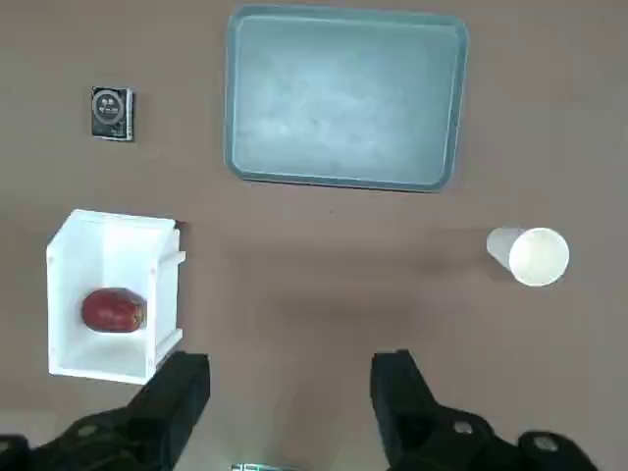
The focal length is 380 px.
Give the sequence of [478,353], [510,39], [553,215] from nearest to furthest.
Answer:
[510,39], [553,215], [478,353]

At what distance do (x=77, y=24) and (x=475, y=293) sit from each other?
2.440ft

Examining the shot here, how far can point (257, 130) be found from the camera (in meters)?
0.58

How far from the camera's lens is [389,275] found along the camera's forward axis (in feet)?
2.02

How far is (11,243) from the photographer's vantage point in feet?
2.05

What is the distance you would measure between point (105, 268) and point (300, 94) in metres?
0.42

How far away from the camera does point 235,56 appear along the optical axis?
56.4cm

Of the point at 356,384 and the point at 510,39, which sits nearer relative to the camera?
the point at 510,39

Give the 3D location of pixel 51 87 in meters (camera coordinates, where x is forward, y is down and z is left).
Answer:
(0.581, -0.235, 0.410)

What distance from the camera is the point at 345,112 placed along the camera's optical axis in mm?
572

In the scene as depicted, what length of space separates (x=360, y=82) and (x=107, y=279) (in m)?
0.52

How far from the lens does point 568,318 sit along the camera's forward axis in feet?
2.03

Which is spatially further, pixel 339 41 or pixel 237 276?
pixel 237 276

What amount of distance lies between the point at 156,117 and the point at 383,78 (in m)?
0.35

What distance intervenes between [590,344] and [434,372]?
0.855 ft

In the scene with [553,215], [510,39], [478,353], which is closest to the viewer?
[510,39]

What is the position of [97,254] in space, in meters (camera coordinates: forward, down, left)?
(0.610, 0.024, 0.355)

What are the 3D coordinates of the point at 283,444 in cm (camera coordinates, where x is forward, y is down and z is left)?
(67.3, 36.5, 6.1)

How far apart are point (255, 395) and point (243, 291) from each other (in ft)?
0.62

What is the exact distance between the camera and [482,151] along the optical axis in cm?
57.6

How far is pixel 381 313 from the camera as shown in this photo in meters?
0.62

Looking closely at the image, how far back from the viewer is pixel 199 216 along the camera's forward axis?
1.992 ft

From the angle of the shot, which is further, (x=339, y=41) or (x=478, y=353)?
(x=478, y=353)
